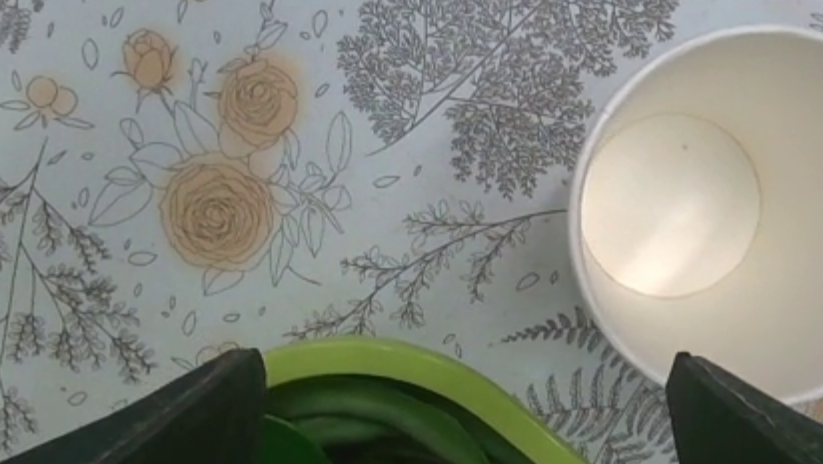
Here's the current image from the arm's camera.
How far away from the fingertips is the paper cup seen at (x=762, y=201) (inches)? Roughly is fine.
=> 6 inches.
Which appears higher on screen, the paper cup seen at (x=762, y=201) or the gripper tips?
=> The paper cup seen at (x=762, y=201).
